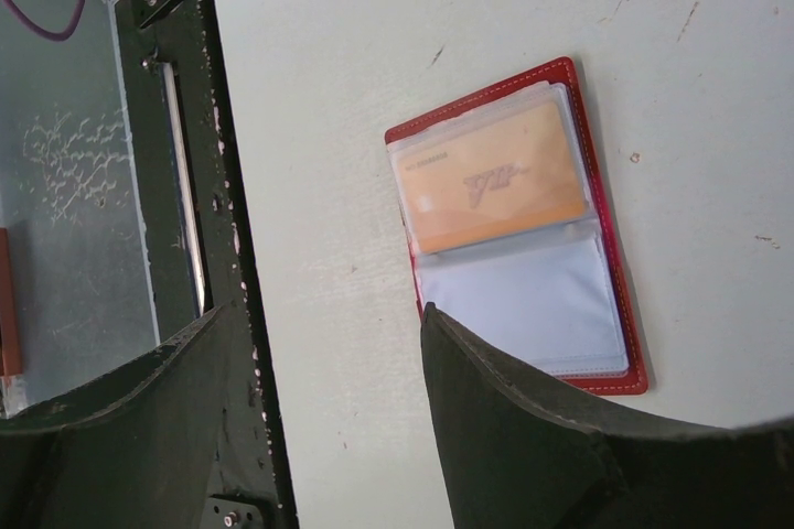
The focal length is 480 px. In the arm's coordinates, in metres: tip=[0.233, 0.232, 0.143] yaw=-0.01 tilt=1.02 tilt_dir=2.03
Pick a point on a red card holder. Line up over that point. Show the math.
Red card holder: pixel (555, 72)
Spot straight below the gripper: (468, 291)
Offset right in the picture: about 0.041 m
Offset up in the picture: about 0.106 m
Picture right, in the arm's axes = (cos(yaw), sin(yaw)) = (cos(-0.01), sin(-0.01)) = (1.000, -0.010)
Picture up, in the arm's axes = (-sin(yaw), cos(yaw)) = (0.010, 1.000)
Move = offset right * picture right + offset up * picture up = 0.041 * (1.000, -0.010) + 0.106 * (0.010, 1.000) = (0.042, 0.106) m
New position = tip + move = (0.233, 0.232) + (0.042, 0.106) = (0.275, 0.338) m
Distance to move = sqrt(0.042^2 + 0.106^2) = 0.114 m
Lined up before the move (within 0.02 m)? 0.114 >= 0.02, so no
